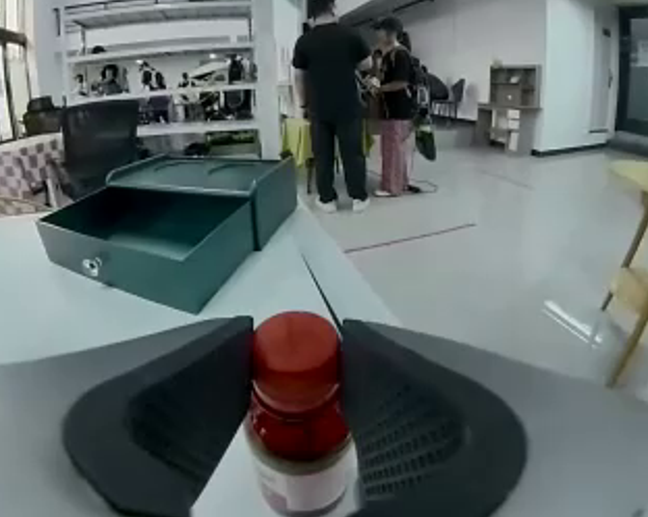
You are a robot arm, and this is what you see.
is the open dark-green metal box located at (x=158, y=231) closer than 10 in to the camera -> No.
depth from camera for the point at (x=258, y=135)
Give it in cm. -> 377.1 cm.
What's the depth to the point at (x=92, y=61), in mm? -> 2291 mm.
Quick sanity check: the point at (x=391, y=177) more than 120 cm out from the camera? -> Yes.
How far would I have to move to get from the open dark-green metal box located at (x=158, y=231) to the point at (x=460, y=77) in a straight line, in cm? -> 625.2 cm.
